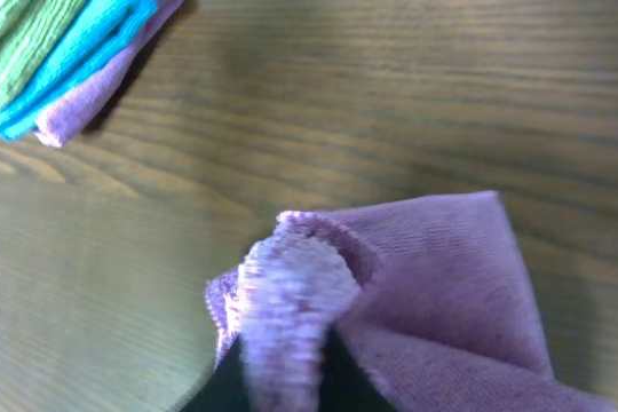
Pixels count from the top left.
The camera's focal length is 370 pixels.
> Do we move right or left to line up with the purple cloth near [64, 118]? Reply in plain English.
Should be left.
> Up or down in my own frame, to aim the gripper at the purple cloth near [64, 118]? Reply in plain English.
It's up.
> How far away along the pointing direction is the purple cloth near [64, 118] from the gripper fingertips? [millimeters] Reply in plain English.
Something like 171mm.
